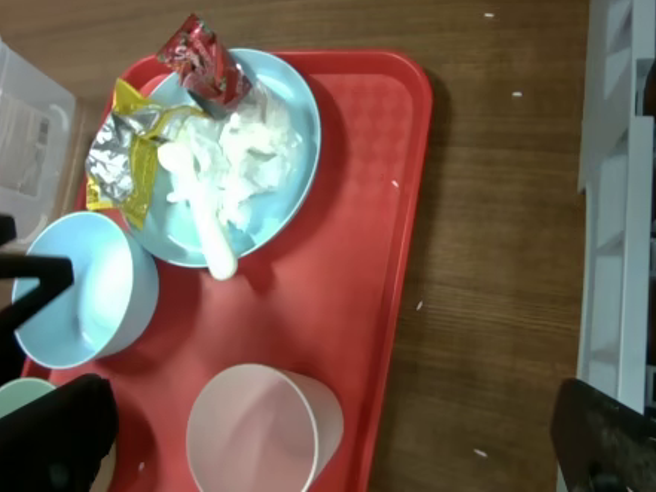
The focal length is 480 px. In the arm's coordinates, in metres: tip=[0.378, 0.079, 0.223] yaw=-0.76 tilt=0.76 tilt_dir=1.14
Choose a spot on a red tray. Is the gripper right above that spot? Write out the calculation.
Red tray: pixel (298, 315)
Spot straight below the gripper: (436, 375)
Error right in the image: about -0.095 m
Error up in the image: about 0.039 m
Image right, in the arm's axes = (cos(yaw), sin(yaw)) = (cos(-0.76), sin(-0.76)) = (0.725, -0.689)
Image up, in the arm's axes = (-sin(yaw), cos(yaw)) = (0.689, 0.725)
Move = error right * image right + error up * image up = -0.095 * (0.725, -0.689) + 0.039 * (0.689, 0.725) = (-0.042, 0.094) m
New position = tip + move = (0.378, 0.079) + (-0.042, 0.094) = (0.336, 0.173) m
Distance to move = sqrt((-0.042)^2 + 0.094^2) = 0.103 m
Lined up (within 0.02 m)? 0.103 >= 0.02, so no
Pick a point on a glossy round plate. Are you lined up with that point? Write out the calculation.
Glossy round plate: pixel (165, 237)
Spot straight below the gripper: (436, 375)
Error right in the image: about -0.212 m
Error up in the image: about 0.104 m
Image right, in the arm's axes = (cos(yaw), sin(yaw)) = (cos(-0.76), sin(-0.76)) = (0.725, -0.689)
Image up, in the arm's axes = (-sin(yaw), cos(yaw)) = (0.689, 0.725)
Move = error right * image right + error up * image up = -0.212 * (0.725, -0.689) + 0.104 * (0.689, 0.725) = (-0.082, 0.221) m
New position = tip + move = (0.378, 0.079) + (-0.082, 0.221) = (0.296, 0.300) m
Distance to move = sqrt((-0.082)^2 + 0.221^2) = 0.236 m
Lined up (within 0.02 m)? 0.236 >= 0.02, so no
